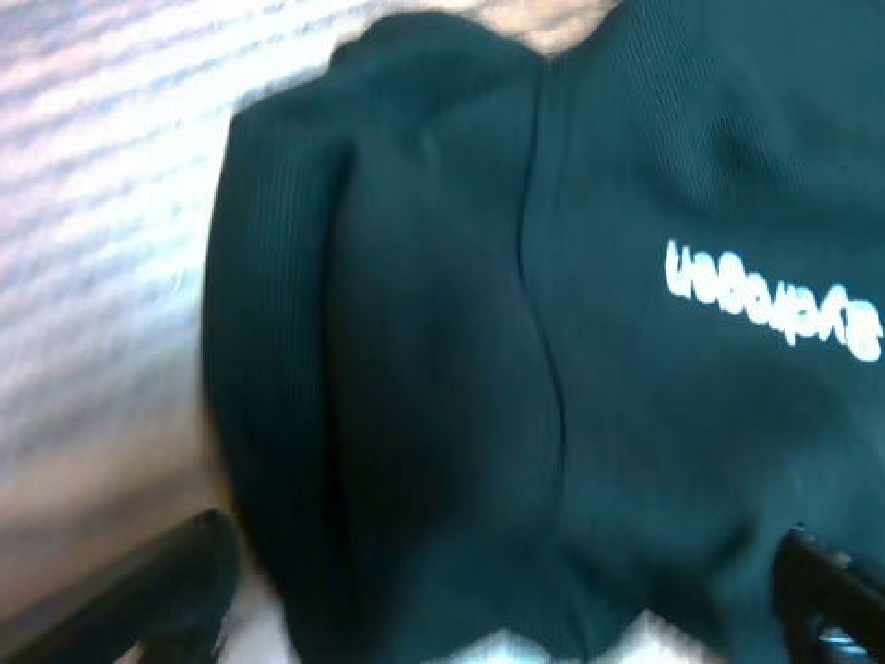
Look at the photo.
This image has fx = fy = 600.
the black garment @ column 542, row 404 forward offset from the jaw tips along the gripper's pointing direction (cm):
3.9
